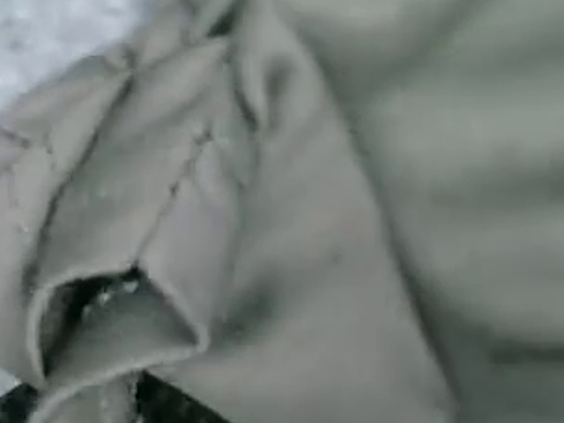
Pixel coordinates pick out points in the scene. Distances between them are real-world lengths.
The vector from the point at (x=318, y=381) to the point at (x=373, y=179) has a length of 3.5 centimeters.
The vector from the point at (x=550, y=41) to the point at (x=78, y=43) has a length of 6.3 centimeters.
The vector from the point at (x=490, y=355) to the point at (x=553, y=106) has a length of 4.1 centimeters.
